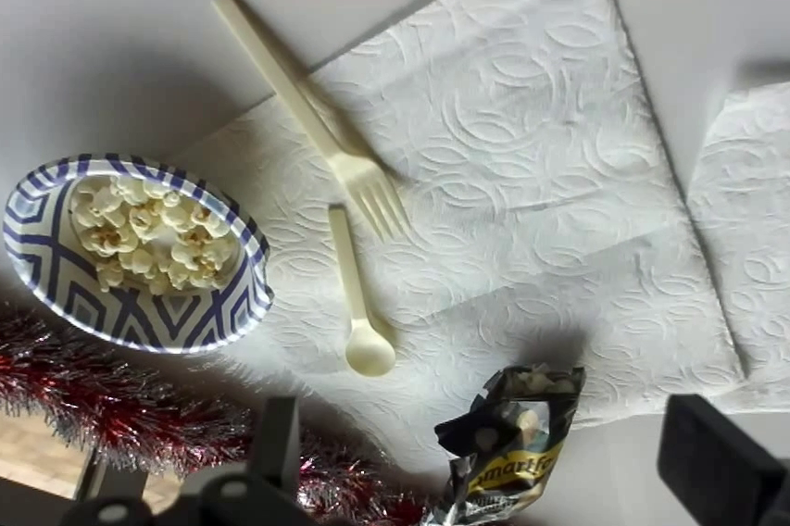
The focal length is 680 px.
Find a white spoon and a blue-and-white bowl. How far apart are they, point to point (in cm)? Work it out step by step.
White spoon: at (369, 352), depth ≈ 47.3 cm
Blue-and-white bowl: at (192, 321), depth ≈ 43.0 cm
Gap across the image ≈ 11.5 cm
Depth gap = 47.3 − 43.0 = 4.3 cm
Straight-line distance = √(gap across the image² + depth gap²) = √(11.5² + 4.3²) = 12.3 cm
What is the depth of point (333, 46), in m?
0.31
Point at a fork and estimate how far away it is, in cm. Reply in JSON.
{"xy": [361, 176], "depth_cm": 36.3}
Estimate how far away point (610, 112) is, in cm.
32.6
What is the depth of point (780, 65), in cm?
30.3
